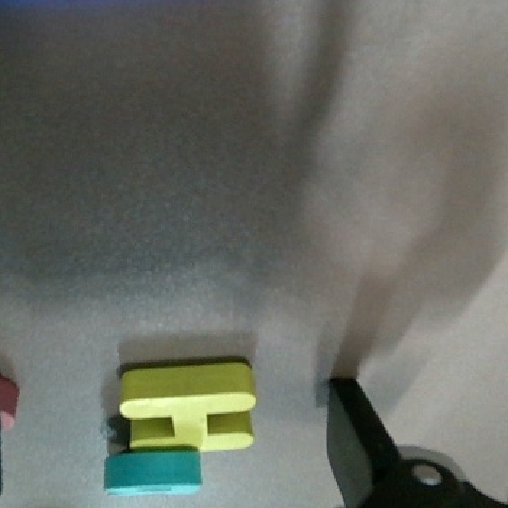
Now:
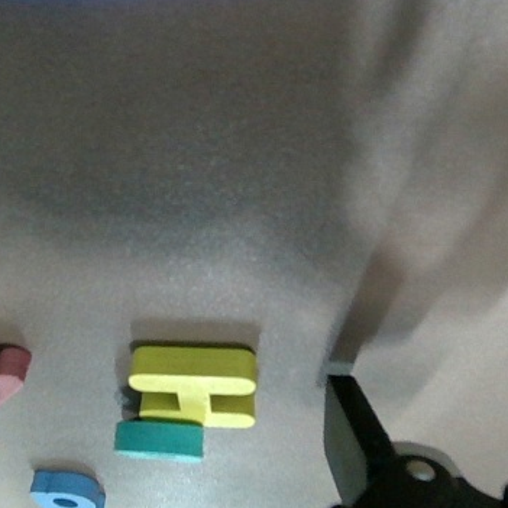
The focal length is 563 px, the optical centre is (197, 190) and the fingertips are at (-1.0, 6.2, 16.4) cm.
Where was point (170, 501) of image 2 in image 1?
out of view
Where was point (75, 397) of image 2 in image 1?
[57, 435]
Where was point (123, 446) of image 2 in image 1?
[113, 483]
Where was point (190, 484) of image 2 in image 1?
out of view
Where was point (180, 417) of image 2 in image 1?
[174, 444]
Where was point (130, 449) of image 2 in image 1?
[121, 485]
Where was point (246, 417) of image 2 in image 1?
[245, 436]
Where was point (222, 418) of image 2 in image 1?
[219, 440]
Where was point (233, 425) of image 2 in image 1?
[232, 446]
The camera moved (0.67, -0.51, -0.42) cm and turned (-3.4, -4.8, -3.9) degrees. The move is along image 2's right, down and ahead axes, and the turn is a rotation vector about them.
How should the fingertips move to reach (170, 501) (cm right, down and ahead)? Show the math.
Same point in image 1: out of view, so can't triangulate
Depth by eye ≈ 22.8 cm
Right of the camera = (x − centre x) × depth ÷ focal length = (170 − 197) × 22.8 ÷ 563 = -1.1 cm
Down from the camera = (y − centre y) × depth ÷ focal length = (501 − 190) × 22.8 ÷ 563 = 12.6 cm
From the fingertips = (right, down, depth) − fingertips = (-1.1, 12.6, 22.8) − (-1.0, 6.2, 16.4) = (-0.1, 6.4, 6.4) cm
Would the fingertips close on that exact spot? no
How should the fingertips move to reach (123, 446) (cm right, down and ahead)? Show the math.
Same point in image 1: (113, 483)
Lens distortion: small
Corrected for the turn = (113, 483) rotated by (3.4, 4.8, 3.9) degrees = (145, 435)
Disparity in x = 145 − 123 = 22 px
Pixels from centre = 145 − 197 = -52 px
Depth = (focal length × move right − pixels from centre × move ahead) ÷ disparity = (563 × 0.67 − (-52) × (-0.42)) ÷ 22 = (377.21 − 21.84) ÷ 22 = 355.37 ÷ 22 = 16.2 cm
Right of the camera = (x − centre x) × depth ÷ focal length = (123 − 197) × 16.2 ÷ 563 = -2.1 cm
Down from the camera = (y − centre y) × depth ÷ focal length = (446 − 190) × 16.2 ÷ 563 = 7.4 cm
From the fingertips = (right, down, depth) − fingertips = (-2.1, 7.4, 16.2) − (-1.0, 6.2, 16.4) = (-1.1, 1.2, -0.2) cm
Would the fingertips close on that exact spot? maybe
